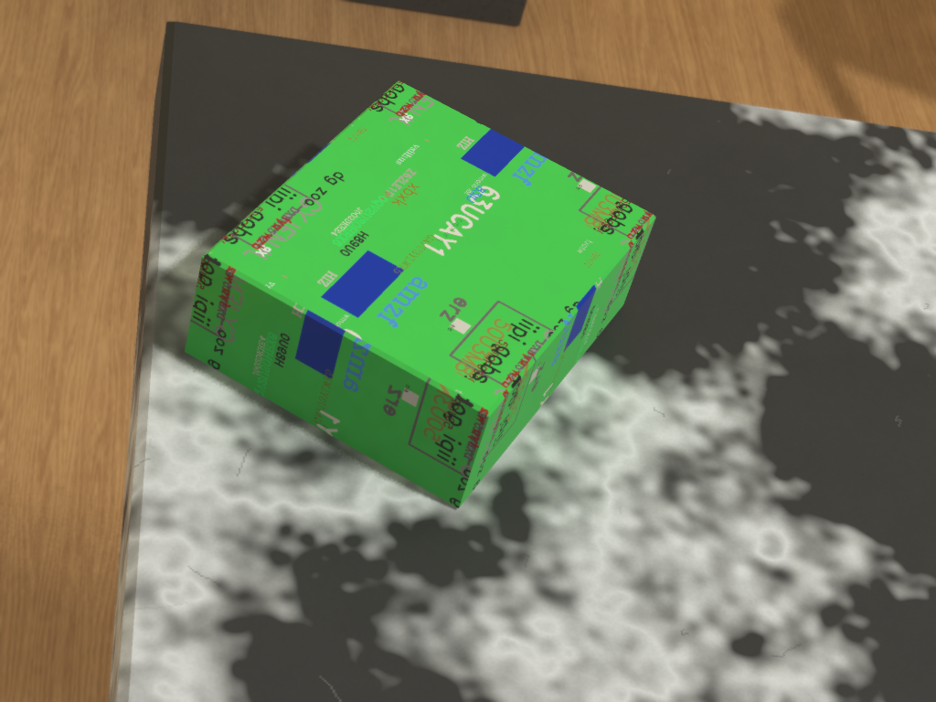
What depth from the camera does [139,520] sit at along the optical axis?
1.380 ft

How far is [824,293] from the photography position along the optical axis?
0.52 m

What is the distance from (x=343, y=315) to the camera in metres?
0.43

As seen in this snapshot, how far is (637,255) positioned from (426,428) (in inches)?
3.08

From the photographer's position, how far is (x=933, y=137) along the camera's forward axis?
1.894 feet

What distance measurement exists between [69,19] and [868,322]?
163.1 cm

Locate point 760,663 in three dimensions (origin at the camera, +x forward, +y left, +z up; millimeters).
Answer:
(430, -59, -63)

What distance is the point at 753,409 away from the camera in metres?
0.48

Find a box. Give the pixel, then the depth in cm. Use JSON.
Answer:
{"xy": [418, 289], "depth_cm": 44.3}

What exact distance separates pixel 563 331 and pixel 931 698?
0.351ft

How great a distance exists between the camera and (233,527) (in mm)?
424

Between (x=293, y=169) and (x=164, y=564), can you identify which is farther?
(x=293, y=169)

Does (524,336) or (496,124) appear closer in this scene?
(524,336)

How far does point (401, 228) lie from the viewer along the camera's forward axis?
45.5 centimetres

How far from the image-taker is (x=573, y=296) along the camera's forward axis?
17.79 inches

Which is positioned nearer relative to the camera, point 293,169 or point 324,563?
point 324,563

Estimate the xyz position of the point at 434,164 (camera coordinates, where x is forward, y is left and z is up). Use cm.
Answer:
(47.3, 0.7, 4.2)

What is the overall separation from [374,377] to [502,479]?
3.9 cm
